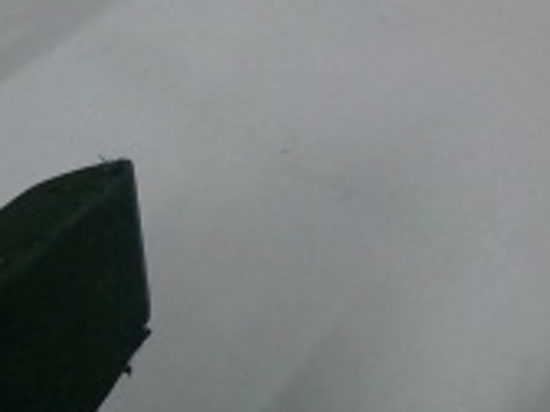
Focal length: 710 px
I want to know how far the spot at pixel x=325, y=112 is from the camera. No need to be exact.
Maybe 17 centimetres.
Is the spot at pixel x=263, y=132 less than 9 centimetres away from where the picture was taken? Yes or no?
no
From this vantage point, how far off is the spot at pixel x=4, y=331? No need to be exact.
Depth: 7 centimetres.
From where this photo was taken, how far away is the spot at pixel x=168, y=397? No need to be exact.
It's roughly 13 centimetres from the lens.
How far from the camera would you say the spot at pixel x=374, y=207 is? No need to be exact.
15 centimetres.
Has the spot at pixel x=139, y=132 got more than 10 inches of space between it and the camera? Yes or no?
no
